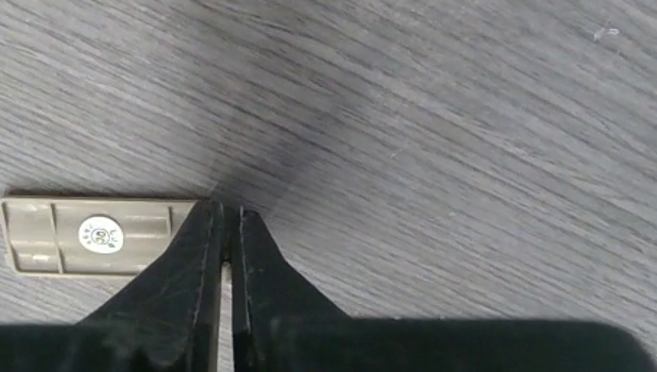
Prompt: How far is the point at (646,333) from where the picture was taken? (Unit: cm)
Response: 17.8 cm

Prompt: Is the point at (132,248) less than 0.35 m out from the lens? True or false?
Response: true

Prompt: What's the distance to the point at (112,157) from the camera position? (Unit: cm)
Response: 14.2 cm

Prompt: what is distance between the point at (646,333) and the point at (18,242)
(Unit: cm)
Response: 16.5 cm

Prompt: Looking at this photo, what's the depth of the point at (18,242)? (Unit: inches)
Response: 6.0 in

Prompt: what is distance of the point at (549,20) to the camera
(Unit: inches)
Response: 5.1 in

